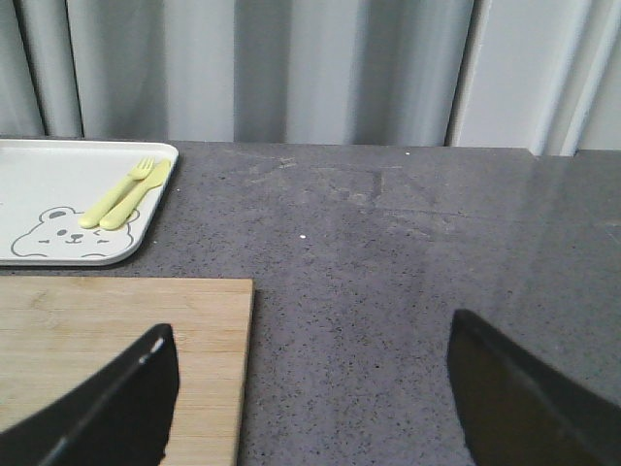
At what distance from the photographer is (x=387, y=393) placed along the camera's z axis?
0.35 m

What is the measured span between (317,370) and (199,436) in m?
0.10

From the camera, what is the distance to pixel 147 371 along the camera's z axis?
0.10m

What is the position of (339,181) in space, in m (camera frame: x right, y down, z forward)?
(0.041, -0.053, 0.620)

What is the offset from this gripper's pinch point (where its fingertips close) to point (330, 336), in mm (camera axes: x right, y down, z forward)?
(16, 62, 276)

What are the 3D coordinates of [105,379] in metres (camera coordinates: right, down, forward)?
(-0.037, 0.029, 0.088)

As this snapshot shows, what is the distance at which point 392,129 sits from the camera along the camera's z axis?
28.35 inches

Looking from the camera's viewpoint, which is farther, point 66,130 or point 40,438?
point 66,130

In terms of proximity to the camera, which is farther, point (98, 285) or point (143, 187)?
point (143, 187)

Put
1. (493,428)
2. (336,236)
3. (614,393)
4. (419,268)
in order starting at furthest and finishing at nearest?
(336,236), (419,268), (614,393), (493,428)

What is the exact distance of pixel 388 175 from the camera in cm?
64.1

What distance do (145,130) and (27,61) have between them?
6.79 inches

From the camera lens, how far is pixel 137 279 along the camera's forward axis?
41.7 centimetres

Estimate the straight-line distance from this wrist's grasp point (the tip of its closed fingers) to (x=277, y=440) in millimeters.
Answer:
228

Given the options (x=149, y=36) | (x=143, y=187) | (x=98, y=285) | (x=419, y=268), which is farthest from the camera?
(x=149, y=36)

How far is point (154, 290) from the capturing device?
1.334 ft

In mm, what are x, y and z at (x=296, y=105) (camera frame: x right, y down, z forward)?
(-16, -171, 700)

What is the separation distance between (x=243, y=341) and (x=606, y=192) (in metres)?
0.52

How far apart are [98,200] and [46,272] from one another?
12.9cm

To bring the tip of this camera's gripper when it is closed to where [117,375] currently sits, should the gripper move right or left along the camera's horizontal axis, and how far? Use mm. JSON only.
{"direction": "left", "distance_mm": 38}

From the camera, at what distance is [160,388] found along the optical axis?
0.338 ft

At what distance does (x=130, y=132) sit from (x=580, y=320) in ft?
2.09

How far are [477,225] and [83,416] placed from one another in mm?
522

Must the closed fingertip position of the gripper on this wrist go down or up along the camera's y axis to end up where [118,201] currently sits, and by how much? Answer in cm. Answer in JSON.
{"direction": "up", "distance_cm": 5.5}

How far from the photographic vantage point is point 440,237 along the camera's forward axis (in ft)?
1.71

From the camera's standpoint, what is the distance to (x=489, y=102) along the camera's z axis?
0.68 m

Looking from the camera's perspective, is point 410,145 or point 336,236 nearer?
point 336,236
